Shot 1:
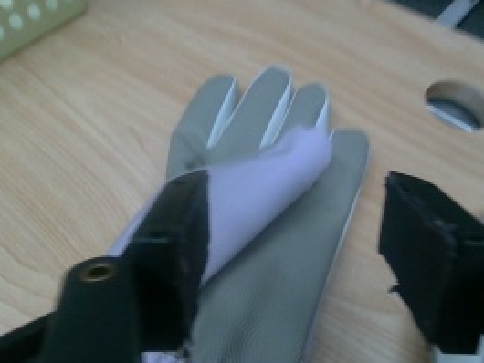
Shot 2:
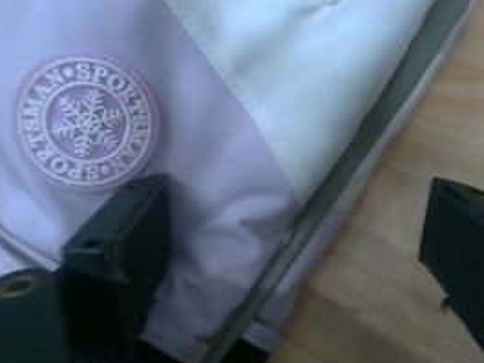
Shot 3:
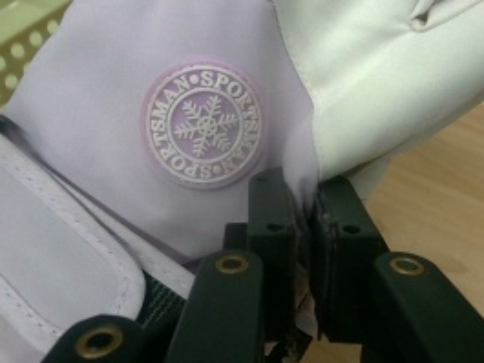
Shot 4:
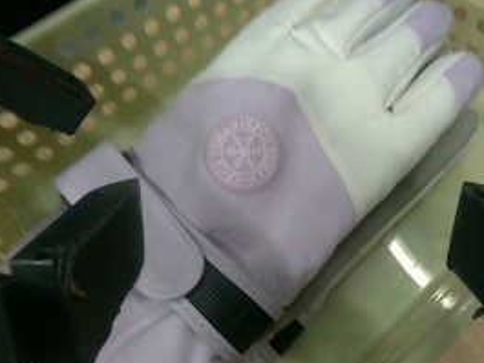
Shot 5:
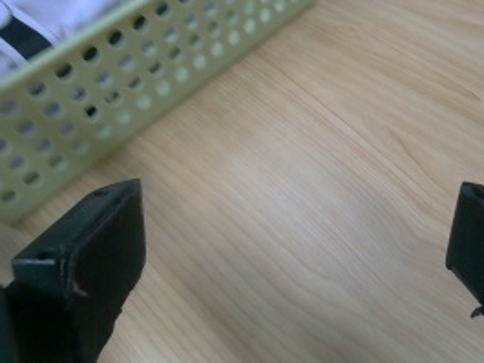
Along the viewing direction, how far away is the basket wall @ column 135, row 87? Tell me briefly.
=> The camera is 22.8 centimetres from the basket wall @ column 135, row 87.
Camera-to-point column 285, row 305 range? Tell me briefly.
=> It's about 18.9 centimetres away.
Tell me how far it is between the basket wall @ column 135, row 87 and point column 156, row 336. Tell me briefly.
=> Estimated: 13.5 centimetres.
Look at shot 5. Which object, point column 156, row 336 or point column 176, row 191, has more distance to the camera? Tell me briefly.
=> Point column 176, row 191, it's more distant.
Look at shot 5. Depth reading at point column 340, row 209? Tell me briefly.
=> Point column 340, row 209 sits about 21.2 centimetres away.
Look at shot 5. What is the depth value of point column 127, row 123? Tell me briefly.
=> Approximately 23.8 centimetres.
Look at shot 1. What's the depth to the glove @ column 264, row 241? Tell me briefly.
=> About 19.0 centimetres from the camera.
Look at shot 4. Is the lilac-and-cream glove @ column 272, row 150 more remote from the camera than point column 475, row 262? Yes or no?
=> Yes.
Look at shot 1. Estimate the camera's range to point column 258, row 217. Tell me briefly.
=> Depth: 18.1 centimetres.
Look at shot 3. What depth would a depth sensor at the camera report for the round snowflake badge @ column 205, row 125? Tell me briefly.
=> Roughly 9.3 centimetres from the viewpoint.
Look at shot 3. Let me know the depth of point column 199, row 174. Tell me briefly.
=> About 9.5 centimetres.
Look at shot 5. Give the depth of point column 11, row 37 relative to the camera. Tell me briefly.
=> It's roughly 21.3 centimetres from the lens.
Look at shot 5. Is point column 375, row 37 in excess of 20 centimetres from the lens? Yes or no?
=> Yes.
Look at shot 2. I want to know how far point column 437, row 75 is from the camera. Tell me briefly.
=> The depth is 14.1 centimetres.
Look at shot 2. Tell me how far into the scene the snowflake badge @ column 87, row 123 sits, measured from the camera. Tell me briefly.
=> I'd estimate 10.5 centimetres.
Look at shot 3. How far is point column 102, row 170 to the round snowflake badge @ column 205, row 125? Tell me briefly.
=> roughly 2.7 centimetres
